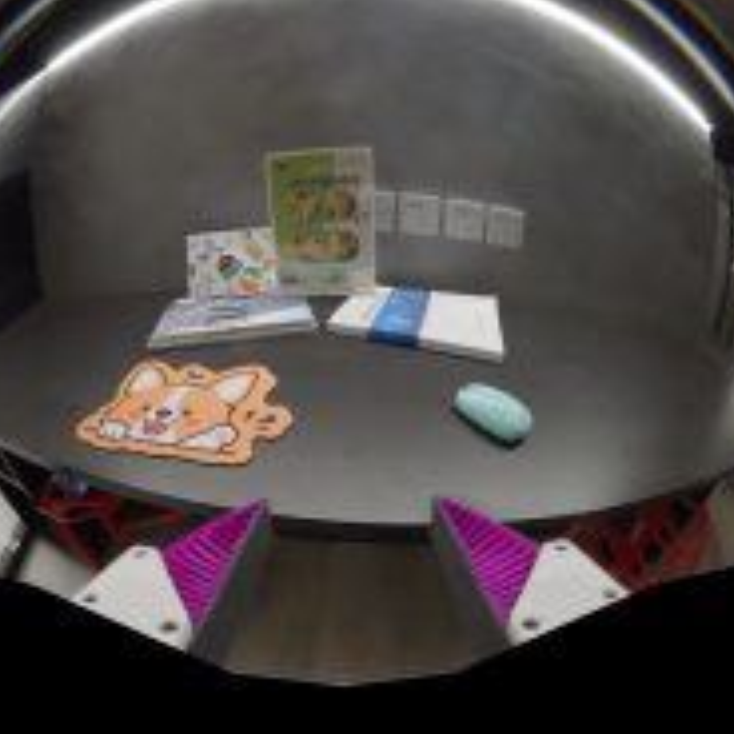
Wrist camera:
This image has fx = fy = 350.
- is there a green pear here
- no
- Locate the dark table and estimate the distance from the camera (cm). If something is missing from the image, reply "n/a".
- <376, 464>, 35 centimetres
- Where in the image can you see a book? If something is missing from the image, reply "n/a".
- <229, 317>
- distance from the point at <49, 372> to the point at <209, 468> in cm? Round it.
- 44 centimetres
- Point to a mouse. If something is missing from the image, reply "n/a".
- <492, 412>
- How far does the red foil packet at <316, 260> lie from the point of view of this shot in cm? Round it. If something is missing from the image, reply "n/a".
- n/a
- Say the depth of the point at <504, 468>. (Unit: cm) Round it.
- 35 centimetres
